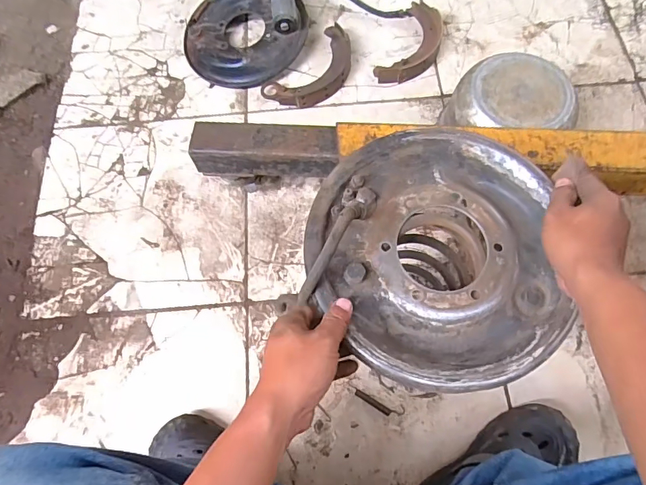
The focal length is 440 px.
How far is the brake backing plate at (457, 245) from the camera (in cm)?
43.1
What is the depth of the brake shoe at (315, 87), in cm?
92.7
